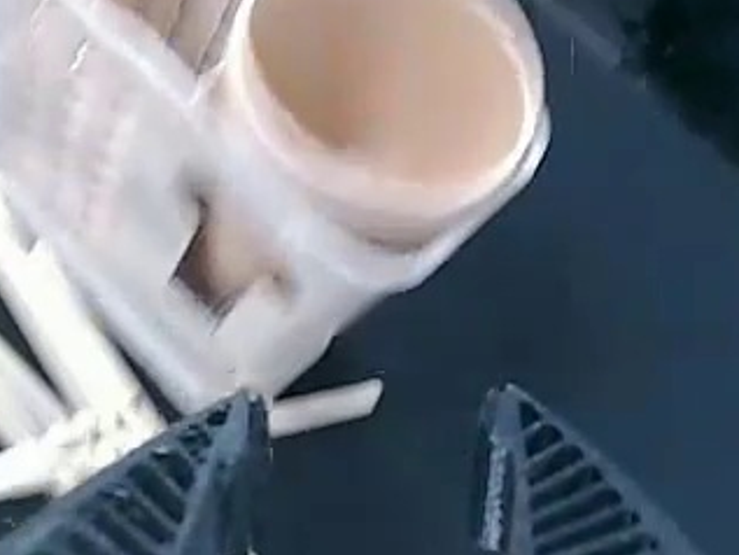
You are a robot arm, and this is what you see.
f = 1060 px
What's the depth of point <567, 353> in this frame? Measure in cm. Just the number.
43.5
What's the depth of point <392, 388> in this frame? Measure in cm. Just the number.
40.5
What's the depth of point <444, 318> in this frame? Measure in cm. Just the number.
42.0
What's the depth of point <639, 285> in this frame? Measure in cm. Just the number.
45.6
What's the depth of point <688, 192> in this frame? Measure in cm. Just the number.
47.9
What's the depth of point <516, 260> in this frame? Measure in cm. Just the number.
43.9
In three-dimensional space, how far apart are point <392, 388> and point <444, 318>? Measure in cm. Just the number.
3.7
what depth is point <43, 106> at
Measure in cm. Just the number.
31.5
